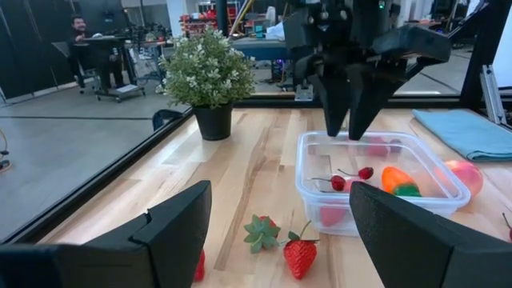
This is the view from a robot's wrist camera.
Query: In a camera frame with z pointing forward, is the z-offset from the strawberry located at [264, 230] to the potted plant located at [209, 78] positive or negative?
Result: positive
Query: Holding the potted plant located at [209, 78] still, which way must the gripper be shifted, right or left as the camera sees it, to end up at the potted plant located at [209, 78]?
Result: left
